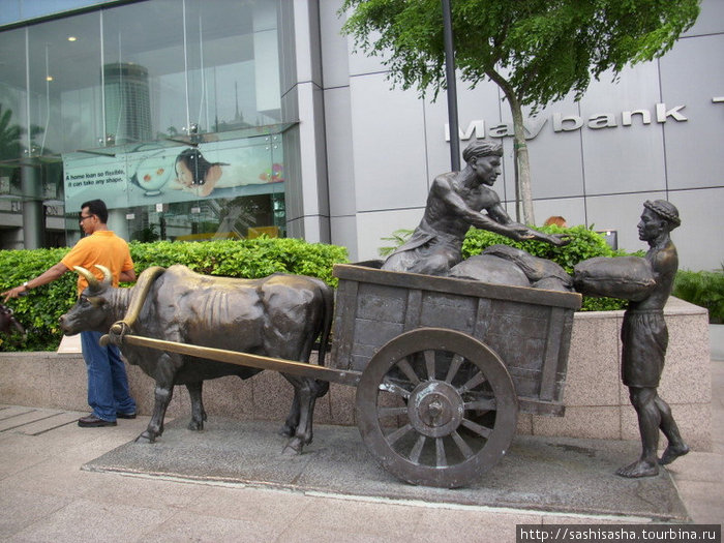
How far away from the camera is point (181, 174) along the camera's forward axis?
14203mm

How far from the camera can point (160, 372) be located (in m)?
4.57

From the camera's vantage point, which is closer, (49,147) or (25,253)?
(25,253)

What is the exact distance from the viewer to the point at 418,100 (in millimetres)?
12406

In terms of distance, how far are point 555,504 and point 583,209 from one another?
9.43 m

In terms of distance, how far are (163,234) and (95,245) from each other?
30.8 ft

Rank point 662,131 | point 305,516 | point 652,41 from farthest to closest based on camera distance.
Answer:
point 662,131 → point 652,41 → point 305,516

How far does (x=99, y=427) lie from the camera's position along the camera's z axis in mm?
5430

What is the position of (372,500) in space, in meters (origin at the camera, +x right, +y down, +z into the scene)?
(0.07, 1.46, 3.64)

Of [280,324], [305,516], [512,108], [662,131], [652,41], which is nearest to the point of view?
[305,516]

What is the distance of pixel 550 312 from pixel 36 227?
16610mm

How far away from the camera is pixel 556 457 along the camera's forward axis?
14.0 ft

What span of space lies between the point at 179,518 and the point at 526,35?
6368mm

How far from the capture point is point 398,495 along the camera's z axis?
3.62 m

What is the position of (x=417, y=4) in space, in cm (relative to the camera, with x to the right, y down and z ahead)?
(73, -351, 750)

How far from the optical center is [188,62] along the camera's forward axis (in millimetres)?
14148

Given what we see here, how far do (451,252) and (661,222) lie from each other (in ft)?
4.58

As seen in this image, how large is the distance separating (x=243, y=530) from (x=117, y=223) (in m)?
13.0

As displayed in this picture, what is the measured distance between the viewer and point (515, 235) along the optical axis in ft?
13.1

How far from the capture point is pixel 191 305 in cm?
446

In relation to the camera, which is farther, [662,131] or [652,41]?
[662,131]

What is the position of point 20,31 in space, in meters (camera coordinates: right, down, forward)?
(-9.28, -6.52, 15.52)

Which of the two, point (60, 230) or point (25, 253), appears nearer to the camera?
point (25, 253)
